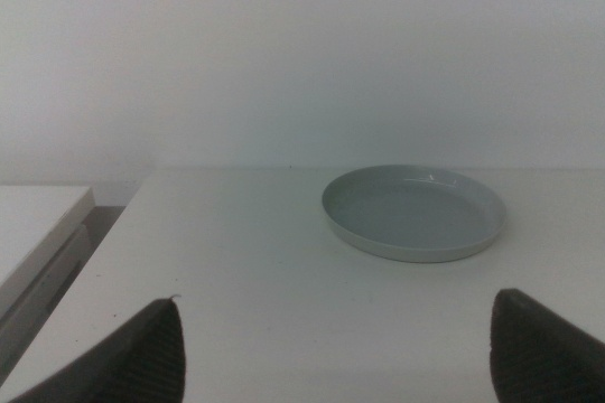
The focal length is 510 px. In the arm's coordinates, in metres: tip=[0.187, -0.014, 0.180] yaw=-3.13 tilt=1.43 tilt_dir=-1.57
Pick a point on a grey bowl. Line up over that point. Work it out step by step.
Grey bowl: at (415, 211)
Going straight down, the gripper lands: below the image
Gap right in the image ≈ 0.109 m
Gap up in the image ≈ 0.376 m
Image right, in the arm's axes = (cos(yaw), sin(yaw)) = (cos(-3.13), sin(-3.13)) = (-1.000, -0.012)
Image up, in the arm's axes = (-sin(yaw), cos(yaw)) = (0.012, -1.000)
Move = gap right · image right + gap up · image up = 0.109 · (-1.000, -0.012) + 0.376 · (0.012, -1.000) = (-0.104, -0.377) m
New position = tip + move = (0.187, -0.014) + (-0.104, -0.377) = (0.083, -0.391) m
Distance to move = √((-0.104)² + (-0.377)²) = 0.391 m
Lined up to begin with (within 0.02 m)? 0.391 ≥ 0.02, so no
